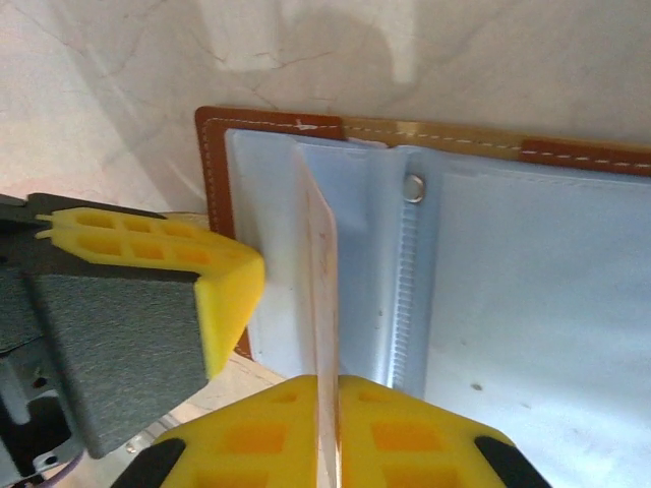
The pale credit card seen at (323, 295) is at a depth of twelve centimetres.
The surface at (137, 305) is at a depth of ten centimetres.
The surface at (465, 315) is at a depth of ten centimetres.
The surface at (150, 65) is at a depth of fourteen centimetres.
